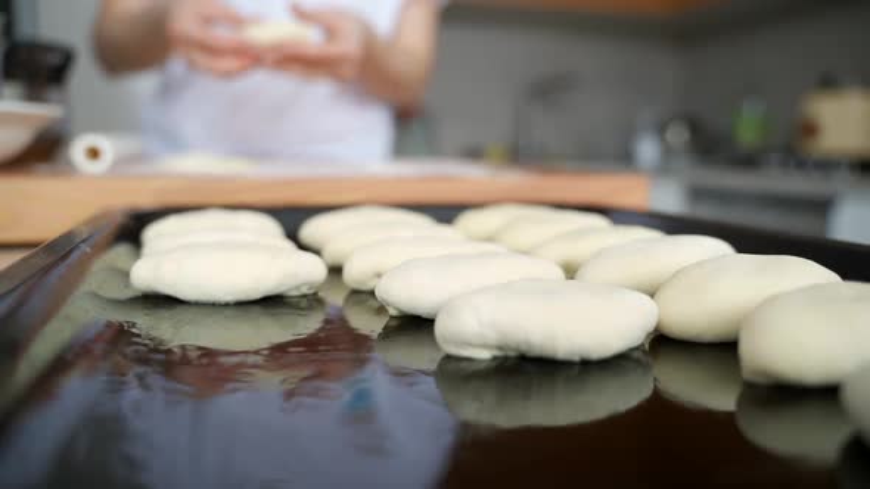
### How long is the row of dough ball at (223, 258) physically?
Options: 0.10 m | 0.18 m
0.10 m

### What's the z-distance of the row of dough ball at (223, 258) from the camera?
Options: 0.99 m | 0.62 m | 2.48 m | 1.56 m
0.62 m

